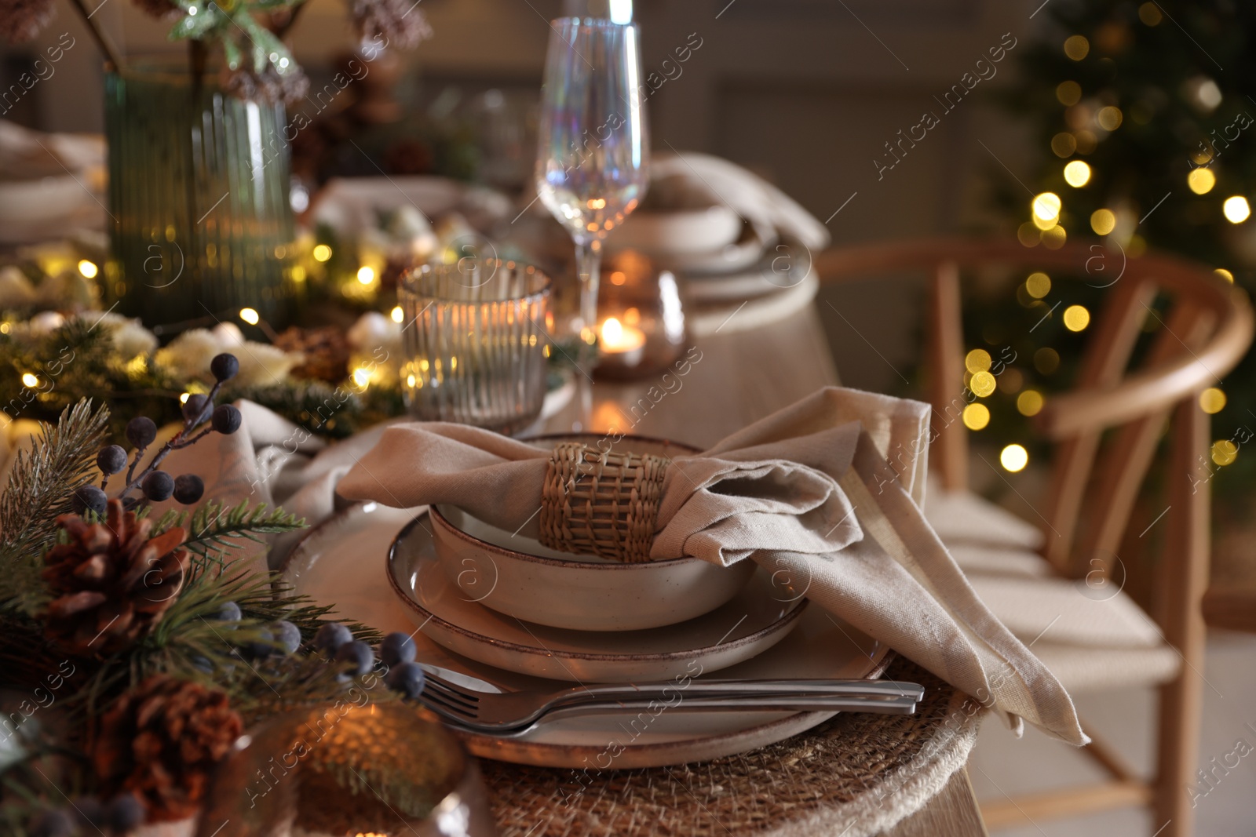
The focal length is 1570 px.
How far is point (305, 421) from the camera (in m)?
0.874
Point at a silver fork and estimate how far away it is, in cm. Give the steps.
Pixel: (653, 699)
Edge pixels: (424, 703), (921, 692)
Size in pixels = √((921 − 424)² + (703 − 692)²) = 497 px
Actual size ≈ 20.2 cm
Distance from the camera = focal length × actual size / size in pixels = 1570 × 20.2 / 497 = 63.8 cm
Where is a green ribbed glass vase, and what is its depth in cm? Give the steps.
Pixel: (195, 200)
Edge pixels: (165, 62), (223, 318)
Size in pixels = √((223 − 165)² + (318 − 62)²) = 262 px
Actual size ≈ 16.2 cm
Distance from the camera = focal length × actual size / size in pixels = 1570 × 16.2 / 262 = 97.1 cm
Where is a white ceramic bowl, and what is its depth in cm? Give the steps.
Pixel: (579, 576)
Edge pixels: (436, 554), (738, 591)
Size in pixels = √((738 − 436)² + (591 − 554)²) = 304 px
Actual size ≈ 13.0 cm
Distance from the camera = focal length × actual size / size in pixels = 1570 × 13.0 / 304 = 67.1 cm
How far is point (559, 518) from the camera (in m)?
0.688
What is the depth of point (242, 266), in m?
0.994
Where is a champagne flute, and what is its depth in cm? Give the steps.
Pixel: (593, 150)
Edge pixels: (586, 424), (593, 21)
Size in pixels = √((593 − 586)² + (424 − 21)²) = 403 px
Actual size ≈ 24.8 cm
Distance from the camera = focal length × actual size / size in pixels = 1570 × 24.8 / 403 = 96.6 cm
